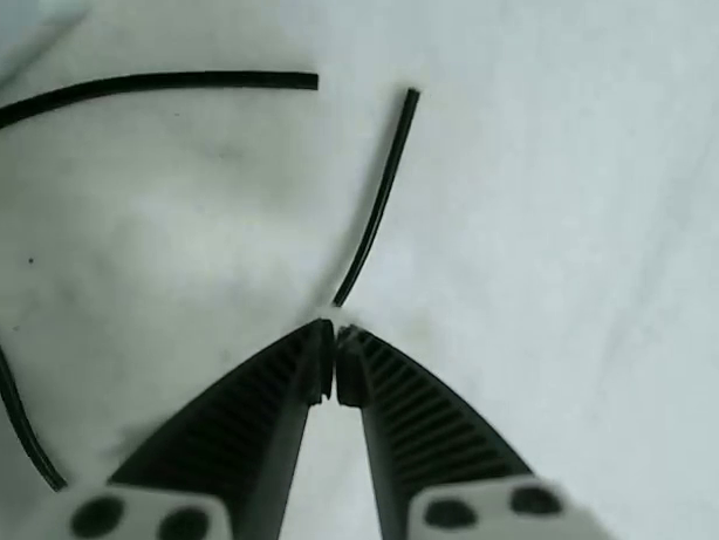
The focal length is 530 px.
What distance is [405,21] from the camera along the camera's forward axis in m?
0.127

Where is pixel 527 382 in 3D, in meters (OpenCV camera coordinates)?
(0.055, 0.037, 0.176)

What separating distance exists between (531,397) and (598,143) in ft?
0.279

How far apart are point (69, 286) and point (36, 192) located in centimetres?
3.0

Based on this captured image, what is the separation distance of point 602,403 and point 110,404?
16.6cm

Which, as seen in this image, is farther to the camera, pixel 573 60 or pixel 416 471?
pixel 573 60

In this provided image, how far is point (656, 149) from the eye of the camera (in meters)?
0.141

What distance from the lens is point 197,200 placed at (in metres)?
0.149

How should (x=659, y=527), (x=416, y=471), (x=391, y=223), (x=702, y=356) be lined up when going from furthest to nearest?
(x=659, y=527) → (x=702, y=356) → (x=391, y=223) → (x=416, y=471)

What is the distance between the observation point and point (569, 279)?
15.9cm

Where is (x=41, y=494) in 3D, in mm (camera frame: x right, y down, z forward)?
(-123, 87, 204)

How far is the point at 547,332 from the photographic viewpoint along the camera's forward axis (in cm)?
16.7

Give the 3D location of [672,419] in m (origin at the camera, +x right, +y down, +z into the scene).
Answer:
(0.106, 0.051, 0.183)

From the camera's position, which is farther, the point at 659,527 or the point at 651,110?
the point at 659,527

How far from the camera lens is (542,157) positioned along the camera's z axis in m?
0.142

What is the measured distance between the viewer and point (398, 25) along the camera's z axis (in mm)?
128

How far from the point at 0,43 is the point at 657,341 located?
0.664 ft

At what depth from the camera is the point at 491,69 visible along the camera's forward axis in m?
0.132

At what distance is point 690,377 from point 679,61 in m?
0.101

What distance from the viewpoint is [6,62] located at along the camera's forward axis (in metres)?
0.132

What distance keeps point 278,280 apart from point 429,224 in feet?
0.157

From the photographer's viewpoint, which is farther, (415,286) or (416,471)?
(415,286)

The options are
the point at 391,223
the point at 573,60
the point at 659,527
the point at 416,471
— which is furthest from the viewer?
the point at 659,527
